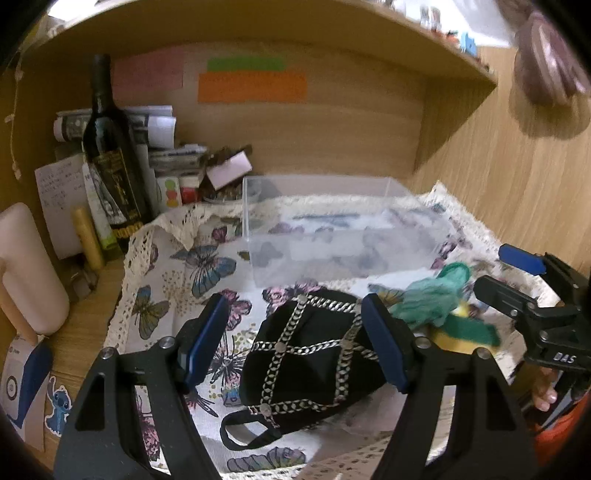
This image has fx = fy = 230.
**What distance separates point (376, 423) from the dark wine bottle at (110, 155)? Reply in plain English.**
Roughly 36.0 centimeters.

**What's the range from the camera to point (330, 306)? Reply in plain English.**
Looks like 17.7 centimeters.

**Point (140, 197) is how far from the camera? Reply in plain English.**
It's roughly 24.0 centimeters from the lens.

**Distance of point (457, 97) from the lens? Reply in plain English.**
Maybe 33.0 centimeters.

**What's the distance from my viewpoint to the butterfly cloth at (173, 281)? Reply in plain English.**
Close to 23.4 centimeters.

